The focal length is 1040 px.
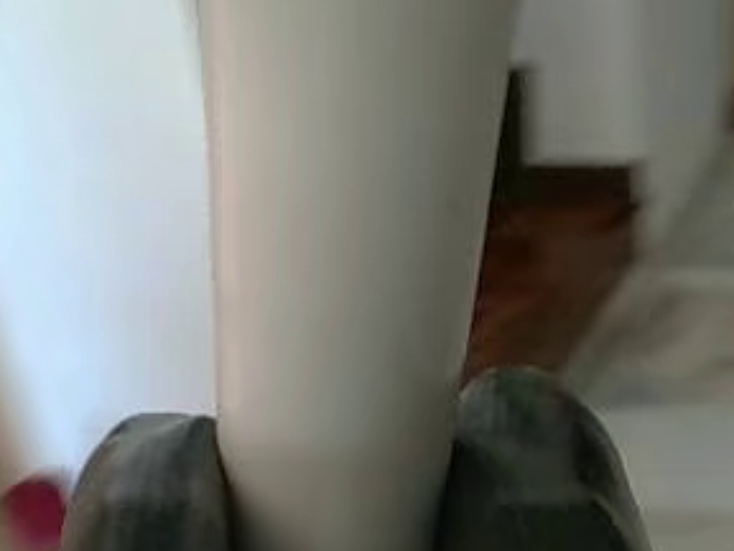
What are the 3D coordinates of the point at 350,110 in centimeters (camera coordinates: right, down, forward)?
(-0.1, -1.0, 6.9)

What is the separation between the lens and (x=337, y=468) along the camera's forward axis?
0.266 ft

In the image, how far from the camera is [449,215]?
75 mm

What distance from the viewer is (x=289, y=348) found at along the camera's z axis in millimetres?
77

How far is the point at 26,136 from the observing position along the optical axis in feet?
2.864

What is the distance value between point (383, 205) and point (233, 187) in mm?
11

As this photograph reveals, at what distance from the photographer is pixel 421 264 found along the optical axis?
7.6cm

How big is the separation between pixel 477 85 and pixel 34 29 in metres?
0.811

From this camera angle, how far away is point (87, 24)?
0.789 metres

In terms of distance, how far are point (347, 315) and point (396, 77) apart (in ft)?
0.057

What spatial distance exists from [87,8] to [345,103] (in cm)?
76.7

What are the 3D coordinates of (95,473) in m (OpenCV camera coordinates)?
(-0.023, 0.017, 0.086)

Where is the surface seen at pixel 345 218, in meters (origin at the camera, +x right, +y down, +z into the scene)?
(-0.002, -0.004, 0.072)

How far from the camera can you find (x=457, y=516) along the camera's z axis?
0.087 metres

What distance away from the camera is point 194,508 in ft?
0.251

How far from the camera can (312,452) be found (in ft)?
0.264
